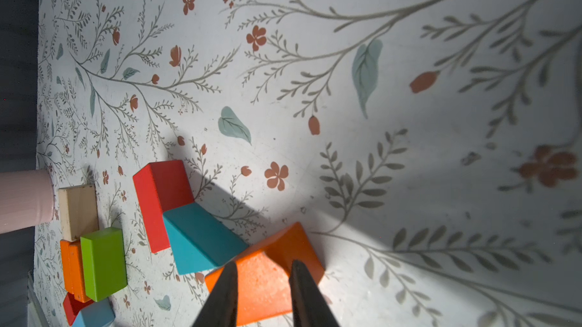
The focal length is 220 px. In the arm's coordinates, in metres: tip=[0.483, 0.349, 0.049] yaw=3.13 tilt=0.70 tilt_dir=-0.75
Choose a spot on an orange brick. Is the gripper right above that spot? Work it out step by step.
Orange brick: pixel (261, 296)
Where the gripper would land: (274, 268)
Error right in the image ≈ -0.008 m
Error up in the image ≈ -0.015 m
Image right, in the arm's axes = (cos(yaw), sin(yaw)) = (cos(3.13), sin(3.13)) = (-1.000, 0.012)
Image up, in the arm's axes = (-sin(yaw), cos(yaw)) = (-0.012, -1.000)
Move = error right × image right + error up × image up = -0.008 × (-1.000, 0.012) + (-0.015) × (-0.012, -1.000) = (0.008, 0.015) m
Goal = tip + move = (0.483, 0.349) + (0.008, 0.015) = (0.491, 0.364) m
Distance to move = √(0.008² + 0.015²) = 0.017 m
Lined up (within 0.02 m)? 0.017 < 0.02, so yes
